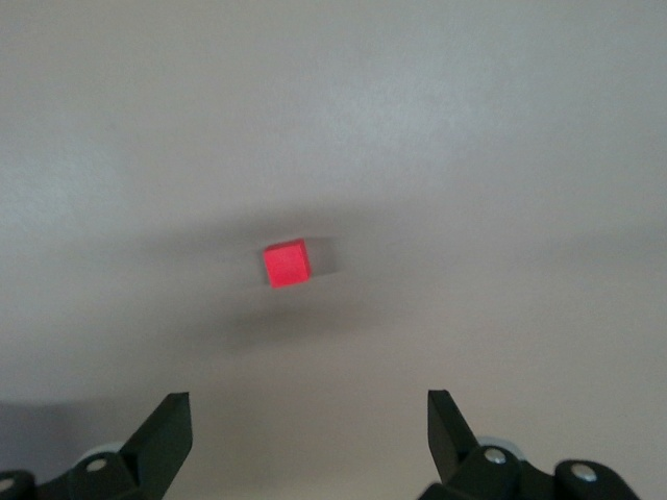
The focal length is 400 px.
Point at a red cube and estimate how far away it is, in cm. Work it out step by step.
Location: (286, 259)
Edge pixels: (282, 242), (291, 284)
Span in the image = sqrt((291 - 282)^2 + (284 - 242)^2) = 43 px
Physical span ≈ 3.9 cm
Depth = focal length * physical span / span in the image = 400 * 3.9 / 43 = 36.3 cm
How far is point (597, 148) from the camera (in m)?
0.37
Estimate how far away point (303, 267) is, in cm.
37.2
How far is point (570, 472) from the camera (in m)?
0.10
